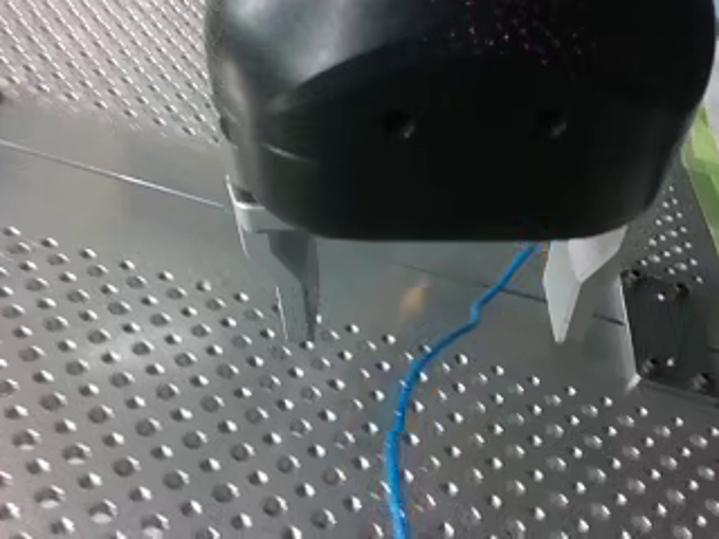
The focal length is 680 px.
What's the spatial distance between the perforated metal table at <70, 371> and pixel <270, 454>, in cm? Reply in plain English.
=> Pixel <270, 454> lies at a distance from the perforated metal table at <70, 371> of about 9.5 centimeters.
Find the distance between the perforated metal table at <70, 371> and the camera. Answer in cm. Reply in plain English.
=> From the viewpoint of this photo, the perforated metal table at <70, 371> is 30.2 centimeters away.
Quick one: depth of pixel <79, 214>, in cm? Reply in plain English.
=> Measured from the camera, pixel <79, 214> is 37.7 centimeters away.
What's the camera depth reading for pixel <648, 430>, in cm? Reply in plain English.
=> The distance from the camera to pixel <648, 430> comes out to 34.5 centimeters.
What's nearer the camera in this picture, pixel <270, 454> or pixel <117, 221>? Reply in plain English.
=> Of the two, pixel <270, 454> and pixel <117, 221>, the one nearest the camera is pixel <270, 454>.
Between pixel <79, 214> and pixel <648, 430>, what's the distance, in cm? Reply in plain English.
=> From pixel <79, 214> to pixel <648, 430> it is 32.1 centimeters.
